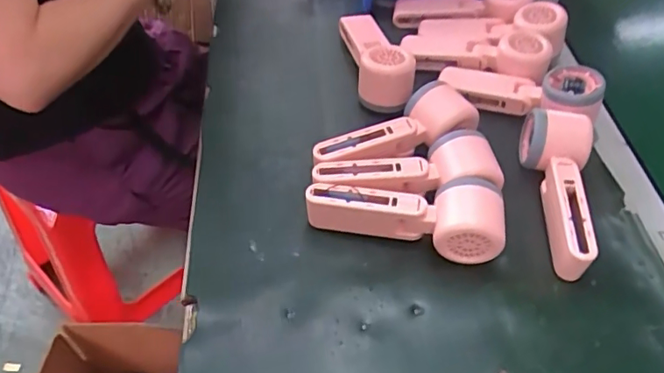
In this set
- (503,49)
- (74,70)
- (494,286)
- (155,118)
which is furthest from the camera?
(155,118)

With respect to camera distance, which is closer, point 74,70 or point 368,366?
point 368,366

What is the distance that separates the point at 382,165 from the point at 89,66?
1.409ft

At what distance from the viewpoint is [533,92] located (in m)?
0.569

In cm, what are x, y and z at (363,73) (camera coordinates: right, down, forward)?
(3.2, -11.6, 55.2)

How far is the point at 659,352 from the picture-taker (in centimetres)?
41.7

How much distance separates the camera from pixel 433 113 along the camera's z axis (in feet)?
1.696

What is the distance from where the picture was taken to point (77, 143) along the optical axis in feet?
2.368

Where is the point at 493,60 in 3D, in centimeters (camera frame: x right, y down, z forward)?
(17.8, -13.9, 59.6)

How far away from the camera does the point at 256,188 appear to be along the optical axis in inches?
19.31

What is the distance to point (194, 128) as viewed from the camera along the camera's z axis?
78.5 cm

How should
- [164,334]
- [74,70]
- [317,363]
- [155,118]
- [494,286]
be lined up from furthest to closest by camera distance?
[164,334]
[155,118]
[74,70]
[494,286]
[317,363]

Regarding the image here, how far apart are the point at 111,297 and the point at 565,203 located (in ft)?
2.878

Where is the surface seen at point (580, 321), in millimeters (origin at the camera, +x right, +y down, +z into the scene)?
(200, 109, 434)

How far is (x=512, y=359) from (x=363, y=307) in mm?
120

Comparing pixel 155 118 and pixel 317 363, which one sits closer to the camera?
pixel 317 363

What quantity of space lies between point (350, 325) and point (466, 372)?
94mm

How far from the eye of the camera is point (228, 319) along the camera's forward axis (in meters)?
0.431

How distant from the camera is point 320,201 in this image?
0.466 m

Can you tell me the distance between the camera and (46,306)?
46.47 inches

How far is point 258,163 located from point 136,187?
0.370 metres

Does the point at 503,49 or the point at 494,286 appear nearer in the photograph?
the point at 494,286

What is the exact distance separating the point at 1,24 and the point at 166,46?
31.4cm
